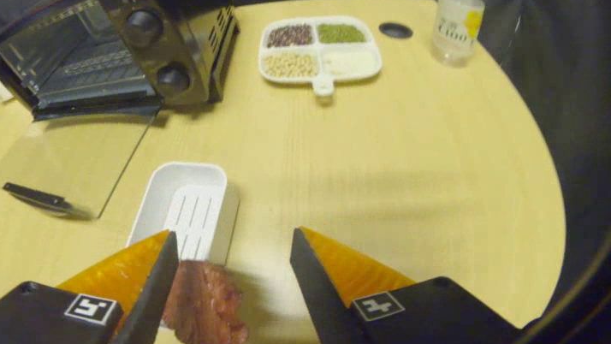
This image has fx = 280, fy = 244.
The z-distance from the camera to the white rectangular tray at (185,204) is 23 cm.
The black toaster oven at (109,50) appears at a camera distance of 34 cm.
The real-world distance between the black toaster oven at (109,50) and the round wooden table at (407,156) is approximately 49 cm.
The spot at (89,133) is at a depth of 31 cm.
